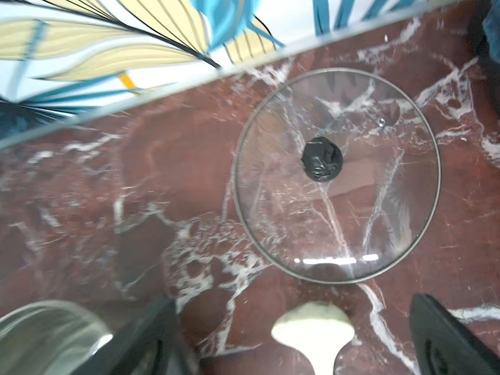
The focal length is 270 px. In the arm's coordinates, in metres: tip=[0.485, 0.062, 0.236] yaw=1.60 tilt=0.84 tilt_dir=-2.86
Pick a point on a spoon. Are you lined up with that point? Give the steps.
Spoon: pixel (313, 329)
Where the gripper would land, going straight down: (343, 274)
Offset right in the image ≈ -0.027 m
Offset up in the image ≈ -0.043 m
Image right, in the arm's axes = (cos(yaw), sin(yaw)) = (cos(1.60), sin(1.60)) = (-0.029, 1.000)
Image up, in the arm's axes = (-sin(yaw), cos(yaw)) = (-1.000, -0.029)
Move = offset right × image right + offset up × image up = -0.027 × (-0.029, 1.000) + (-0.043) × (-1.000, -0.029) = (0.044, -0.026) m
Target = tip + move = (0.485, 0.062) + (0.044, -0.026) = (0.529, 0.036) m
Distance to move = √(0.044² + (-0.026)²) = 0.051 m
Lined up (within 0.02 m)? 0.051 ≥ 0.02, so no
